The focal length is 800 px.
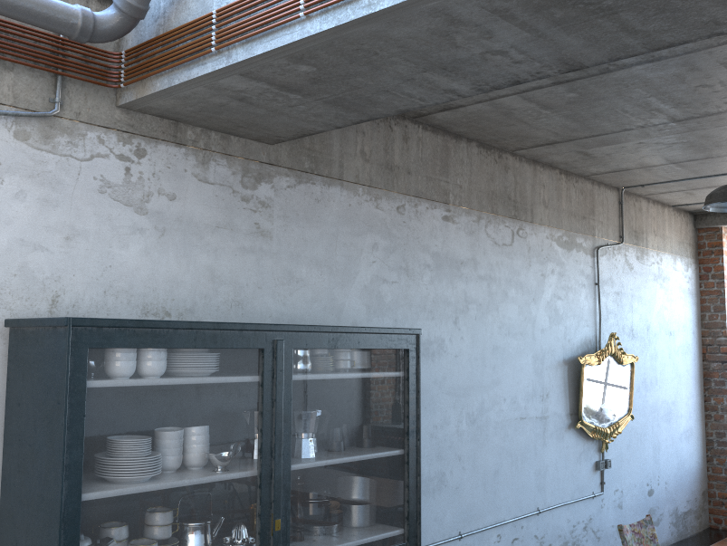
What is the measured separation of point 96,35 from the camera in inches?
149

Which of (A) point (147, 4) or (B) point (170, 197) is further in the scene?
(B) point (170, 197)

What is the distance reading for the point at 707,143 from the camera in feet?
22.3

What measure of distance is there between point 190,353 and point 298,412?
2.52 feet

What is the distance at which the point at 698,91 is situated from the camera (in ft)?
17.8

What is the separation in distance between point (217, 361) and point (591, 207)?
17.7 feet

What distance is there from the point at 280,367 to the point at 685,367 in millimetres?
7163

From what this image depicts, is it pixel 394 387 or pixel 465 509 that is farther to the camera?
pixel 465 509

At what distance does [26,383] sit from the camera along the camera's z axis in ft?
11.4

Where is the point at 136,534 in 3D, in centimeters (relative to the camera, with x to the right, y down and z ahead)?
(-99, 114, 350)

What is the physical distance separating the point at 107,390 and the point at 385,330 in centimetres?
182

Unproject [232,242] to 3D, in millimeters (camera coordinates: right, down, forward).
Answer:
(-773, -181, 4699)

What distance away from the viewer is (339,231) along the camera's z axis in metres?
5.40

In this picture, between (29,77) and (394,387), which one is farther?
(394,387)

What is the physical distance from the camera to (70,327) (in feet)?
10.7

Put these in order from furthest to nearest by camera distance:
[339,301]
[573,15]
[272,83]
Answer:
[339,301] > [272,83] > [573,15]

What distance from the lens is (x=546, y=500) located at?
720cm

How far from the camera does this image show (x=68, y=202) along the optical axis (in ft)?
12.9

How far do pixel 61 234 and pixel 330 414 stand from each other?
1708 mm

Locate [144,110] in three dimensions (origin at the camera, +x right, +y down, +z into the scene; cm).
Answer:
(-117, -87, 422)

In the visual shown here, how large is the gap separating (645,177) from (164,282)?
18.3 feet

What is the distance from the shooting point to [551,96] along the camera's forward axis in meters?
5.52

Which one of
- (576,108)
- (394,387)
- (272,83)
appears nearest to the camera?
(272,83)
